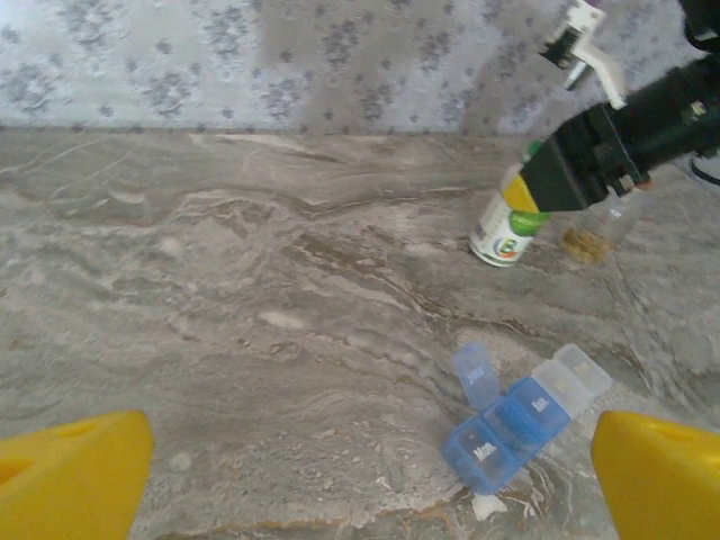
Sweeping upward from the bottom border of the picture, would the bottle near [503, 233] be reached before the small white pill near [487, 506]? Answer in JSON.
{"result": "no"}

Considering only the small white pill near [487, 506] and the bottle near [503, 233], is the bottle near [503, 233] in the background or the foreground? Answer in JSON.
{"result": "the background"}

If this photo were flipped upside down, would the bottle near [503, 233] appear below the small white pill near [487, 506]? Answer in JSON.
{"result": "yes"}

